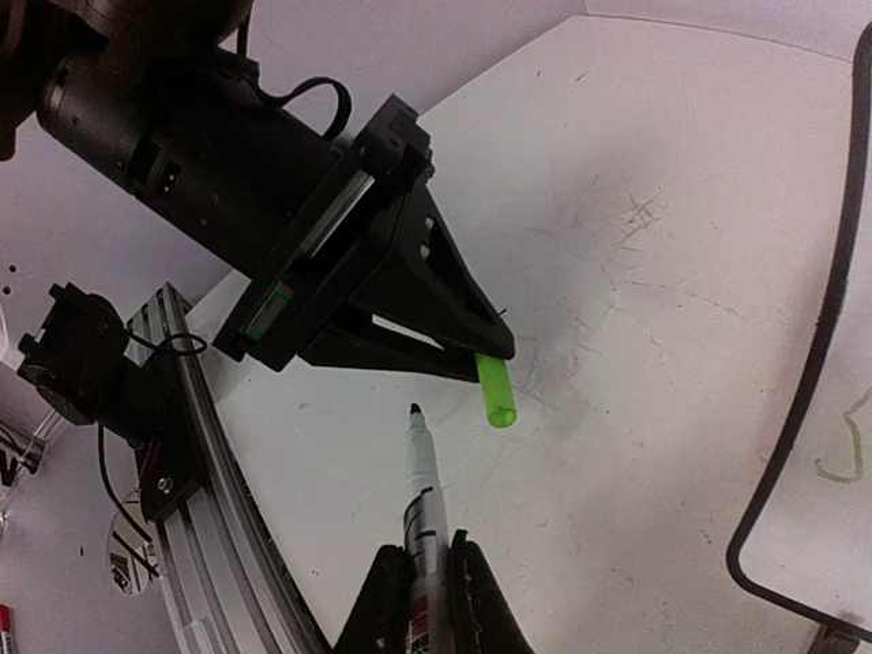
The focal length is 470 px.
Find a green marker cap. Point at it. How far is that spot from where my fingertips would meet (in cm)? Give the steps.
Where the fingertips would meet: pixel (435, 563), depth ≈ 9.4 cm
Green marker cap: pixel (500, 409), depth ≈ 17.1 cm
Ahead = object depth - fingertip depth = 17.1 - 9.4 = 7.7 cm
Right of the fingertips ≈ 2.6 cm
Down from the fingertips ≈ -2.1 cm
Straight-line distance = √(ahead² + right² + down²) = √(7.7² + 2.6² + (-2.1)²) = 8.4 cm
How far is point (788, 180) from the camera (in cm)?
26.8
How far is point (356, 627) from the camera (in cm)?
6.2
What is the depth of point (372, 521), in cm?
25.8
